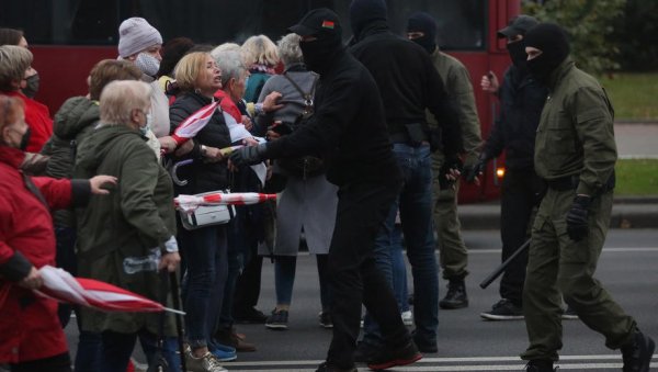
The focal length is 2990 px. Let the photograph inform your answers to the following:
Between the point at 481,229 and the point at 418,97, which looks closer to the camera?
the point at 418,97

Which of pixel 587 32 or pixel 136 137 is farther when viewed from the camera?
pixel 587 32

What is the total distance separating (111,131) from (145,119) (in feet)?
0.72

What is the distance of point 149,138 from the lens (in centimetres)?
1398

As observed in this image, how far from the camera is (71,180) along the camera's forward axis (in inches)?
468

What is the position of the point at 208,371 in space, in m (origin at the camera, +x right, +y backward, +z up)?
(-0.62, -15.48, -0.96)

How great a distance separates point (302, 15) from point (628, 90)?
151 ft

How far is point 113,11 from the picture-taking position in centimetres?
2845

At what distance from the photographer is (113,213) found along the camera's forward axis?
12594 mm

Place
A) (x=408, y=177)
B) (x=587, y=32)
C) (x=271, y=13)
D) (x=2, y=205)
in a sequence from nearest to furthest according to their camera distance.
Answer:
(x=2, y=205) → (x=408, y=177) → (x=271, y=13) → (x=587, y=32)

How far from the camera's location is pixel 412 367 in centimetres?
1600

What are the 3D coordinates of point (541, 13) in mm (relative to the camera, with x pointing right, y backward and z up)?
(3547, -49937, 2878)

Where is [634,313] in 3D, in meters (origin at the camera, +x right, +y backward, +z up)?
(2.00, -19.61, -0.84)

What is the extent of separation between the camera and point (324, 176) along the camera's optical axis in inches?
705

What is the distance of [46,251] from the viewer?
1098cm

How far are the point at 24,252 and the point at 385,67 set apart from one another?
19.6ft

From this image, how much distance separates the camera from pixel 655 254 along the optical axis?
26078 mm

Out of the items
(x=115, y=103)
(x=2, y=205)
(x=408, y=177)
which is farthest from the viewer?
(x=408, y=177)

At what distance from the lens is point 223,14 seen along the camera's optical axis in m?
29.0

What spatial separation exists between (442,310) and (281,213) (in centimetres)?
228

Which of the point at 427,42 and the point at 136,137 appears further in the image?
the point at 427,42

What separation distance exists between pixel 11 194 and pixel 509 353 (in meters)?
6.51

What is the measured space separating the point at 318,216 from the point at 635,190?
15765 mm
